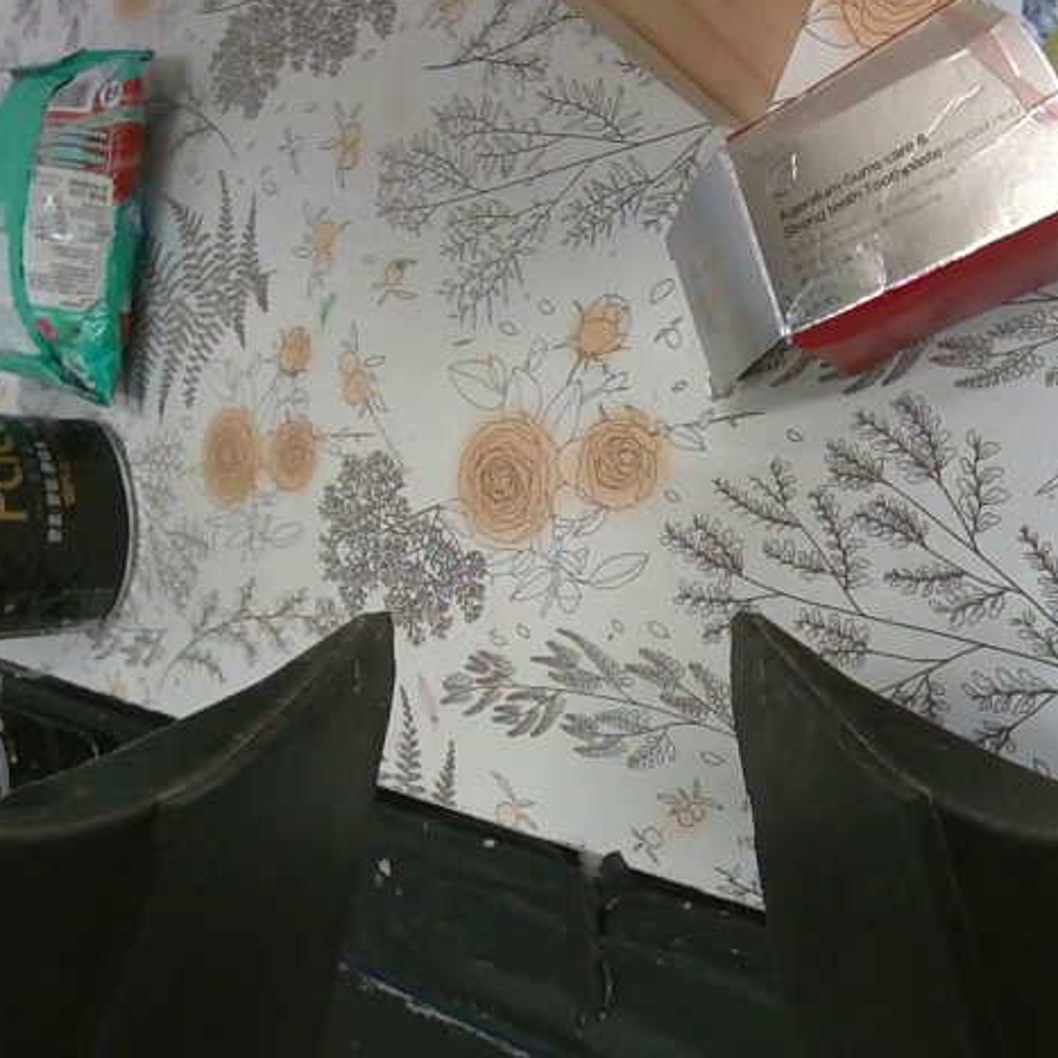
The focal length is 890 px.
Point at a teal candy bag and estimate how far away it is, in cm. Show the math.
Position in the image: (60, 150)
Edge pixels: (47, 384), (68, 54)
Apparent size = √((68 − 47)² + (384 − 54)²) = 331 px
Real size ≈ 14.8 cm
Depth = focal length × real size ÷ apparent size = 890 × 14.8 ÷ 331 = 39.8 cm
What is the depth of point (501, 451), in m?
0.278
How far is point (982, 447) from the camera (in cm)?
19.7
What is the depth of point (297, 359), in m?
0.337
